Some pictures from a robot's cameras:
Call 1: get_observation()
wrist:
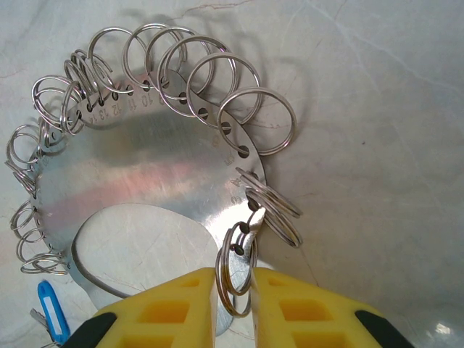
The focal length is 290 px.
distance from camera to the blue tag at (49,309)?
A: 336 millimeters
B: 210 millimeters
B
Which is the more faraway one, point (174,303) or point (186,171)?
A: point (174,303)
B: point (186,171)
B
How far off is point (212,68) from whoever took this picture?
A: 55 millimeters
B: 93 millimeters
B
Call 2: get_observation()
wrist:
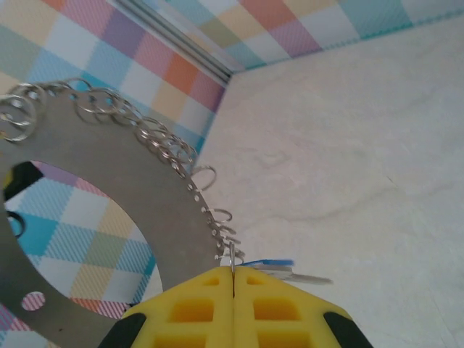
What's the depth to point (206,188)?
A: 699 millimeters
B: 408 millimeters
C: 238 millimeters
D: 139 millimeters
A
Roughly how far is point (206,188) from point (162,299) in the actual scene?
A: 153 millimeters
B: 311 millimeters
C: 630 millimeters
C
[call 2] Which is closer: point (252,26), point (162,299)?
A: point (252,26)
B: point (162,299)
B
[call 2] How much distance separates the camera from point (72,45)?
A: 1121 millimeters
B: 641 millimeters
B
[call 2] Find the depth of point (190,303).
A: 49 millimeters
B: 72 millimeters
B
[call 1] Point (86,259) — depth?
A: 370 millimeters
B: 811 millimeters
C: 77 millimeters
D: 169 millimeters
D
